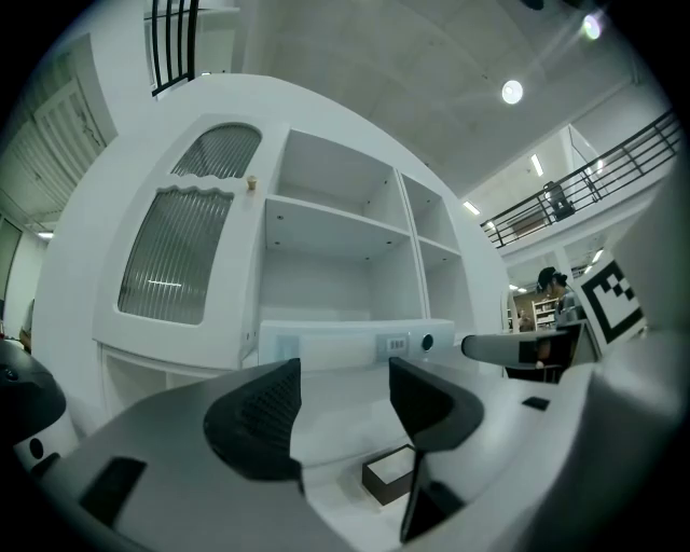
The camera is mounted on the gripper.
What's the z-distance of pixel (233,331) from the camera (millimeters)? Along the camera's viewing axis, pixel (233,331) is 205 millimeters out.
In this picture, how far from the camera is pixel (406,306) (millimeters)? The estimated depth of pixel (406,306) from the camera is 437 millimeters.
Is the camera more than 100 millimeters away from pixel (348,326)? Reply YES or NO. YES
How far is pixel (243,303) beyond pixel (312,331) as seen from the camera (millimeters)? The depth of pixel (243,303) exceeds that of pixel (312,331) by 54 millimeters.
